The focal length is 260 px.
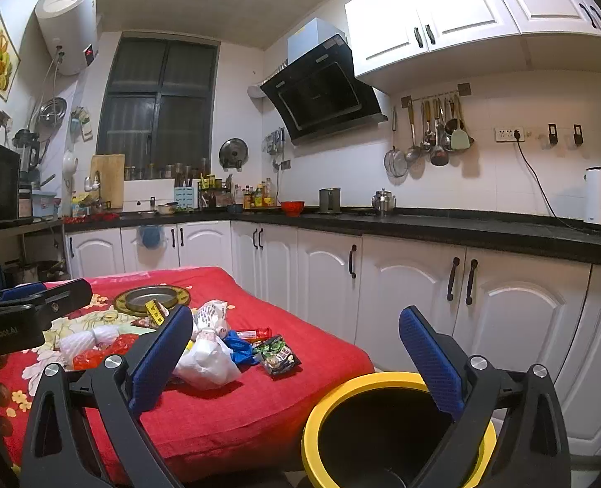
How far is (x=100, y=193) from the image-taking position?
158.7 cm

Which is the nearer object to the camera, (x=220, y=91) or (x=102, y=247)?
(x=102, y=247)

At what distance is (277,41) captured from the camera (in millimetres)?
2170

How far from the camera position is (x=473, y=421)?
43 millimetres

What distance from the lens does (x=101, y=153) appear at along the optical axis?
1.709 meters

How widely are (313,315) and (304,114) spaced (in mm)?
1408

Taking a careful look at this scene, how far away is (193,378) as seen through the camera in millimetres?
257

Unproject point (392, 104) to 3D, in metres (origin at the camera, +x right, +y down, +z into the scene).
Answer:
(0.547, -0.821, 1.279)

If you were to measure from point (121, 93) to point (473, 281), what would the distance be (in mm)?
2960

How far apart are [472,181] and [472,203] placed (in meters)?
0.106

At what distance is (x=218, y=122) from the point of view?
7.371 feet

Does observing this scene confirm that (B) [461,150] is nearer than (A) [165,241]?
Yes

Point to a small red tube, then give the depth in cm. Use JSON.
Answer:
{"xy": [252, 333], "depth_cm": 40.0}

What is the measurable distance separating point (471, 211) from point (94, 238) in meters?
2.195

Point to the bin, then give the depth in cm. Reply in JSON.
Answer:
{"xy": [397, 438], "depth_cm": 35.6}

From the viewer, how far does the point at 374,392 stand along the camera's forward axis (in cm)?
35.4

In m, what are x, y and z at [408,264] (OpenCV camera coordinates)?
(0.341, 0.065, 0.754)

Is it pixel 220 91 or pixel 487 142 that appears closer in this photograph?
pixel 487 142

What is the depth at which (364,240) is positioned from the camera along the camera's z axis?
0.893 metres
